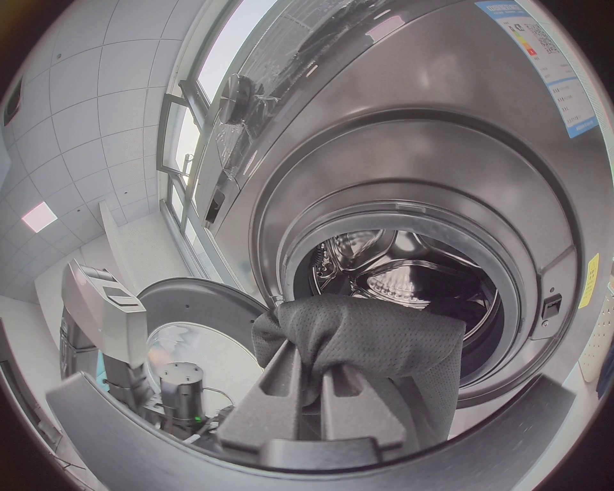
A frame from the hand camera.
Q1. Could you check if the point at (378, 156) is closer to the camera than 0.07 m?
A1. No

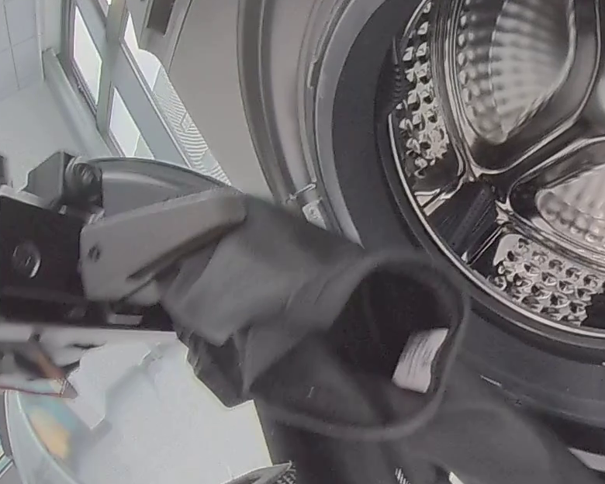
Q2. Could you check if the point at (481, 154) is closer to the camera than 0.97 m?
A2. Yes

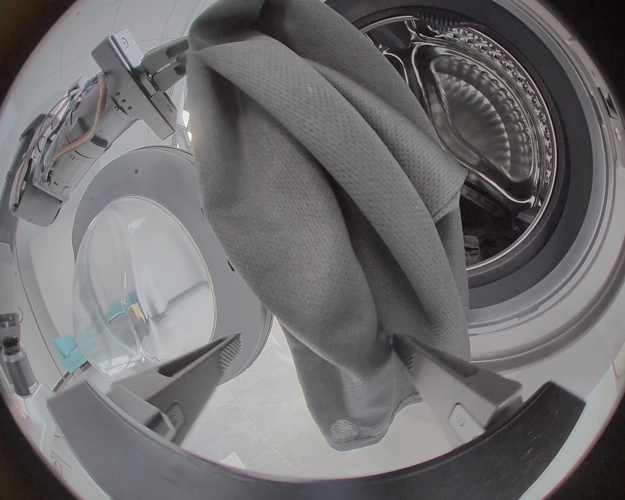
Q3. Could you check if the point at (162, 204) is closer to the camera than 0.4 m?
A3. Yes

